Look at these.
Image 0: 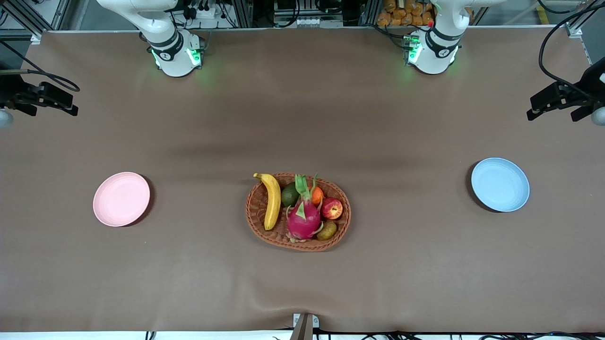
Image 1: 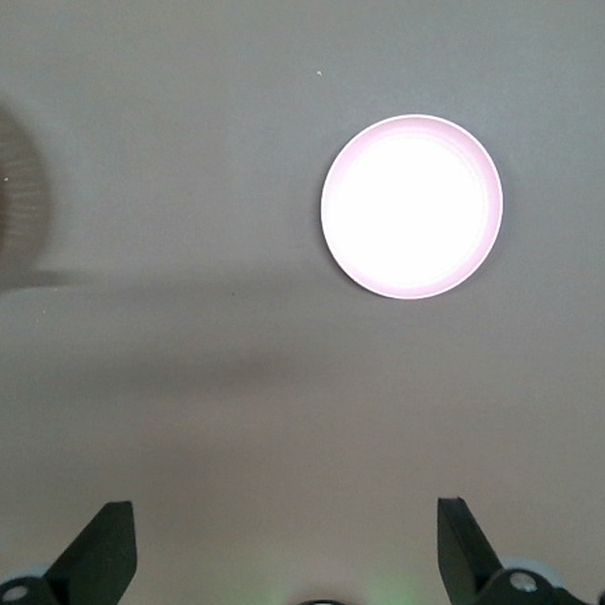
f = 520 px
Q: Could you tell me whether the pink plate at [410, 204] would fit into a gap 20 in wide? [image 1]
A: yes
